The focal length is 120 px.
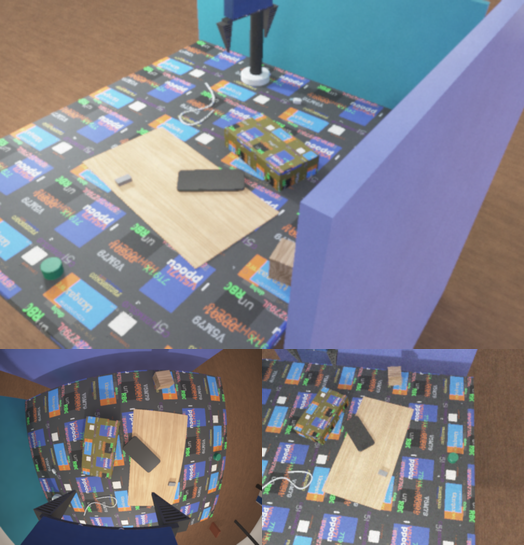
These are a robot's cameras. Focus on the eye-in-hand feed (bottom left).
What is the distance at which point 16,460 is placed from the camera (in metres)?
0.356

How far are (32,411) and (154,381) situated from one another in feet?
1.984

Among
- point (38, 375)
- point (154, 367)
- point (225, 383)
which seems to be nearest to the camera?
point (38, 375)

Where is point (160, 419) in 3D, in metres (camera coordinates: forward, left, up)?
(0.457, -0.123, 0.111)

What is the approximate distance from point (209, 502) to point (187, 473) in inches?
12.40

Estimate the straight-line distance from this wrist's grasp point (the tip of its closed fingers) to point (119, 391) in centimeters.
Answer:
40.8

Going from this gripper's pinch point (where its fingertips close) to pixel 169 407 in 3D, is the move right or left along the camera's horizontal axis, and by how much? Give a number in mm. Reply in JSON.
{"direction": "right", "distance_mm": 184}

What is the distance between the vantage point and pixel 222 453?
499mm

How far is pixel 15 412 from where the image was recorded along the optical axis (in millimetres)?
355

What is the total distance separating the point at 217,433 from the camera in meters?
0.477

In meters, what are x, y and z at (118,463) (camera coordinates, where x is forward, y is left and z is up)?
(0.491, 0.053, -0.068)

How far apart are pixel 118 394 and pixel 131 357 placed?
0.976 feet

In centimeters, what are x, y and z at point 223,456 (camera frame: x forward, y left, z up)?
(50.3, -51.2, -5.3)

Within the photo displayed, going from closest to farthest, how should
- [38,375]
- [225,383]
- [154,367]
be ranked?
[38,375] < [154,367] < [225,383]

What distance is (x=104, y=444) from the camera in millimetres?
416

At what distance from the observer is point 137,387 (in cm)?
43.1

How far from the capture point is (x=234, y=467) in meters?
1.233

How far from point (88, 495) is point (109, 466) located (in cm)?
23.1

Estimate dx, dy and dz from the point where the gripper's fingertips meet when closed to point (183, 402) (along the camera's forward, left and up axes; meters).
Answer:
(0.302, -0.253, 0.256)

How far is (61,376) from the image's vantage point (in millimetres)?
564

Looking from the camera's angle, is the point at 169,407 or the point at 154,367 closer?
the point at 169,407

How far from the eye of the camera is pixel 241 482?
1.301 metres

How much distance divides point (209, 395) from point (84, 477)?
28.03 inches

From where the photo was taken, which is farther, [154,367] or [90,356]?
[154,367]

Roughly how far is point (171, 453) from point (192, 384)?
33.1 centimetres
